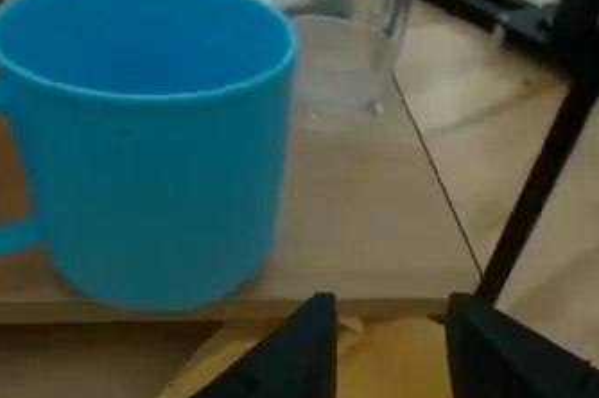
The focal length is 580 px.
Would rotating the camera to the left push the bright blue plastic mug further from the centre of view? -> no
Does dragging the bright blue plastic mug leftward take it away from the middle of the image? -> yes
